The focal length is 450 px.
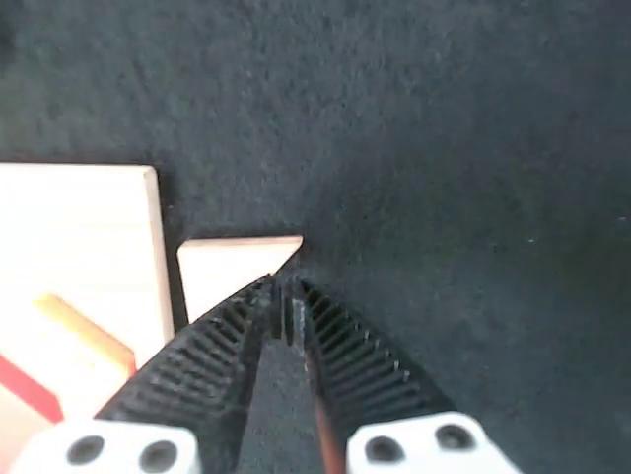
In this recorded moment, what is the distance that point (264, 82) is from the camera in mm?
117

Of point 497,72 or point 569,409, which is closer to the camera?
point 497,72

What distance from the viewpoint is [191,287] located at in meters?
0.129

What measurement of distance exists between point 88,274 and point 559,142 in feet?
0.456

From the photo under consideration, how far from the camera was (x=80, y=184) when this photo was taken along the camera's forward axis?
0.395 feet

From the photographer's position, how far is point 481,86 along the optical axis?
4.54 inches

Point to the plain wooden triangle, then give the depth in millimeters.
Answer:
(228, 268), 126 millimeters

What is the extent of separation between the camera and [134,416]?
8.0 centimetres

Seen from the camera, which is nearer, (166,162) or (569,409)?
(166,162)

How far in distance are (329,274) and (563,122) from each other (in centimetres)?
7.5

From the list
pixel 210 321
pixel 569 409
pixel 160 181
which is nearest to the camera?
pixel 210 321

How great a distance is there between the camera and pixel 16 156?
0.413 ft

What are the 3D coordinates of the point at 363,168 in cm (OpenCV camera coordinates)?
(1.5, -1.7, 12.3)

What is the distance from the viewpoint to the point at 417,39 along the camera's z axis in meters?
0.112

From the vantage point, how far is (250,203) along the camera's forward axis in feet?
0.420

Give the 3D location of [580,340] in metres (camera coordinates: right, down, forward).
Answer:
(0.084, 0.034, 0.139)

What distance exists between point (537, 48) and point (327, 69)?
0.172 ft

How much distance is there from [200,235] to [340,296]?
0.046 m
